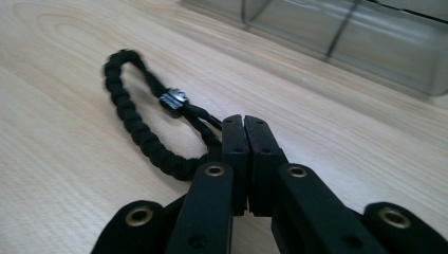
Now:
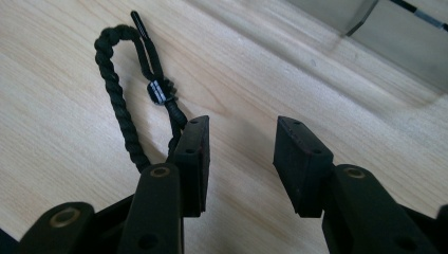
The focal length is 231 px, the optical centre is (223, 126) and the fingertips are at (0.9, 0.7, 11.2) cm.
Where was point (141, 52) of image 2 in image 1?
[145, 72]
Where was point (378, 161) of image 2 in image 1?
[390, 158]
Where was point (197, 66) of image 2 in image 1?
[200, 81]
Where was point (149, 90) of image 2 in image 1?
[160, 102]
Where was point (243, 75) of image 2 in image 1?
[244, 88]
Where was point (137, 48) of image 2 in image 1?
[142, 69]
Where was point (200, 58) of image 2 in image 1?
[203, 76]
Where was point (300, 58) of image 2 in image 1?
[293, 76]
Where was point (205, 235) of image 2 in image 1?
out of view
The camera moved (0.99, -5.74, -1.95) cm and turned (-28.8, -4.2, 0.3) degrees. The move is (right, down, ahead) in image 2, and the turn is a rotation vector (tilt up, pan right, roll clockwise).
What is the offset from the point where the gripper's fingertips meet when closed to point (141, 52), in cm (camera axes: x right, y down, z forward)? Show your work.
In image 1: (145, 72)
Lens distortion: small
With the camera's turn undone = (145, 72) rotated by (28.8, 4.2, -0.3) degrees = (143, -77)
Parallax in y = -77 - 52 = -129 px
Pixels from centre = -77 - 126 = -203 px
Depth = (focal length · move down - pixels from centre · move ahead) / parallax = (231 · (-5.74) - (-203) · (-1.95)) / (-129) = (-1325.94 - 395.85) / (-129) = -1721.79 / (-129) = 13.3 cm
Right of the camera = (x - centre x) · depth / focal length = (141 - 223) · 13.3 / 231 = -4.7 cm
Down from the camera = (y - centre y) · depth / focal length = (52 - 126) · 13.3 / 231 = -4.3 cm
Offset = (right, down, depth) - fingertips = (-4.7, -4.3, 13.3) - (0.9, 0.7, 11.2) = (-5.6, -5.0, 2.1) cm
Would the fingertips close on that exact spot? no
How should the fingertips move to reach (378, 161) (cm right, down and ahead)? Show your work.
In image 1: (390, 158)
Lens distortion: small
With the camera's turn undone = (390, 158) rotated by (28.8, 4.2, -0.3) degrees = (429, 35)
Parallax in y = 35 - 161 = -126 px
Pixels from centre = 35 - 126 = -91 px
Depth = (focal length · move down - pixels from centre · move ahead) / parallax = (231 · (-5.74) - (-91) · (-1.95)) / (-126) = (-1325.94 - 177.45) / (-126) = -1503.39 / (-126) = 11.9 cm
Right of the camera = (x - centre x) · depth / focal length = (378 - 223) · 11.9 / 231 = 8.0 cm
Down from the camera = (y - centre y) · depth / focal length = (161 - 126) · 11.9 / 231 = 1.8 cm
Offset = (right, down, depth) - fingertips = (8.0, 1.8, 11.9) - (0.9, 0.7, 11.2) = (7.1, 1.1, 0.7) cm
Would the fingertips close on that exact spot? no
